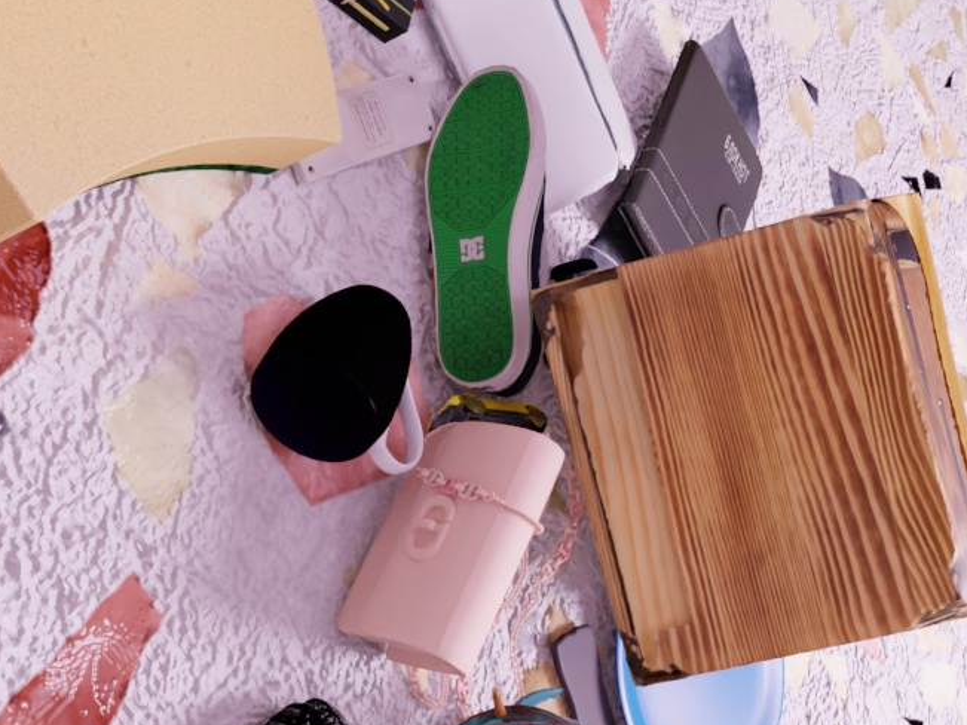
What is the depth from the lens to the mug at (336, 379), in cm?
85.2
